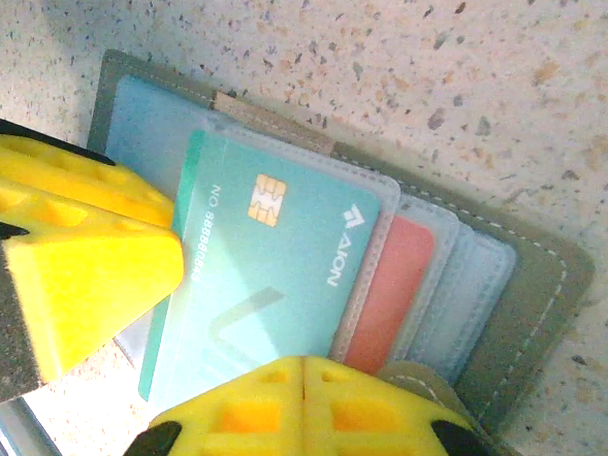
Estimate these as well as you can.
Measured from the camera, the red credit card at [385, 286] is 3.3 in away.
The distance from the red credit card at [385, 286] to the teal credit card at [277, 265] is 1.0 in.
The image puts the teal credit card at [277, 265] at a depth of 3.7 in.
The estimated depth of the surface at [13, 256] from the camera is 3.0 in.
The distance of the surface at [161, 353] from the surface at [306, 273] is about 2.2 in.
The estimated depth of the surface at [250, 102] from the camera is 4.6 in.
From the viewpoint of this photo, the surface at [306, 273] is 3.5 in away.
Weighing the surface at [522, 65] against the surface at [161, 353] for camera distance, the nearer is the surface at [522, 65].
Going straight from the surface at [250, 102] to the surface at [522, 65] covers 2.7 in.
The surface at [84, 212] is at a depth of 3.7 in.
